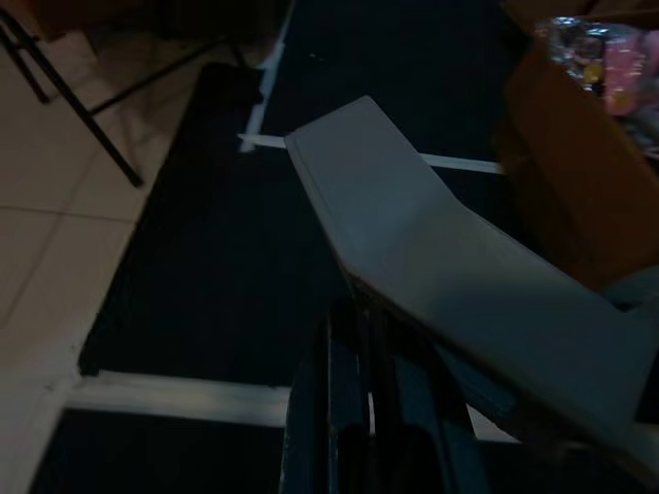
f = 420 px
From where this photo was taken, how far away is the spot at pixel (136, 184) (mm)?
Around 937 mm.
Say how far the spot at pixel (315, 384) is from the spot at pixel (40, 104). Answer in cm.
Straight line: 130.8 cm.
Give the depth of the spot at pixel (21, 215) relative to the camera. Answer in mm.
Depth: 917 mm.
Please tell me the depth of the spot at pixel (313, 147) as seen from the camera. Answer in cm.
The camera is 11.6 cm from the spot at pixel (313, 147).
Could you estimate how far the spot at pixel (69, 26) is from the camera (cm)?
Roughly 60.8 cm.
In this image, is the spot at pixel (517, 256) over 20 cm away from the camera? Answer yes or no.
No.
